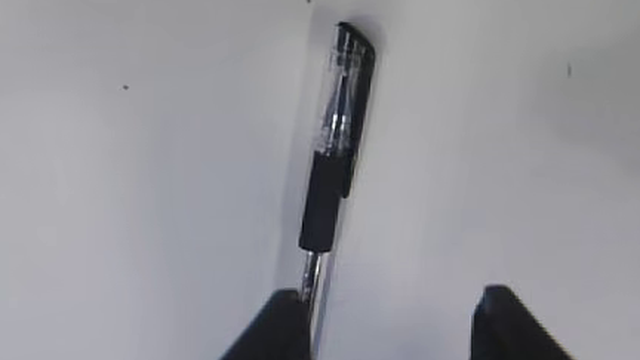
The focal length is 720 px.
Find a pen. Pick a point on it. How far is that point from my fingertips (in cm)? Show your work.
Where the fingertips would meet: at (387, 309), depth ≈ 12.1 cm
Pen: at (350, 73), depth ≈ 21.1 cm
Ahead = object depth - fingertip depth = 21.1 - 12.1 = 9.0 cm
Right of the fingertips ≈ -1.2 cm
Down from the fingertips ≈ -5.0 cm
Straight-line distance = √(ahead² + right² + down²) = √(9.0² + (-1.2)² + (-5.0)²) = 10.4 cm
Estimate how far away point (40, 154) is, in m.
0.21
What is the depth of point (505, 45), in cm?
22.0
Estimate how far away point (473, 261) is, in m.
0.23
